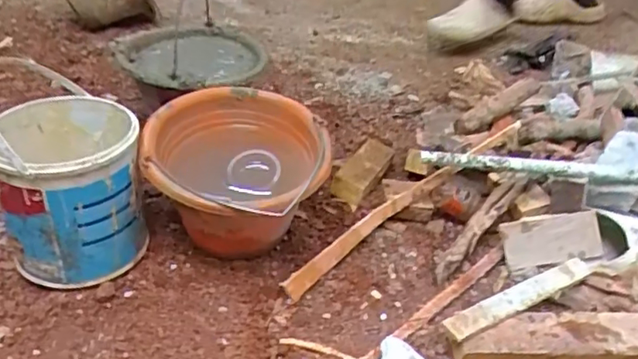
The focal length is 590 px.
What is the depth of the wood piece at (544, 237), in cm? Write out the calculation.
Endpoints: (503, 246), (599, 231)
Physical size ~ 14.3 cm
Size in the image = sqrt((599 - 503)**2 + (246 - 231)**2) = 97 px
Depth = focal length * physical size / size in the image = 590 * 14.3 / 97 = 87.0 cm
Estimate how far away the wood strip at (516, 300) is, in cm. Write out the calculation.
Endpoints: (447, 335), (588, 265)
Physical size ~ 20.4 cm
Size in the image = sqrt((588 - 447)**2 + (335 - 265)**2) = 157 px
Depth = focal length * physical size / size in the image = 590 * 20.4 / 157 = 76.7 cm
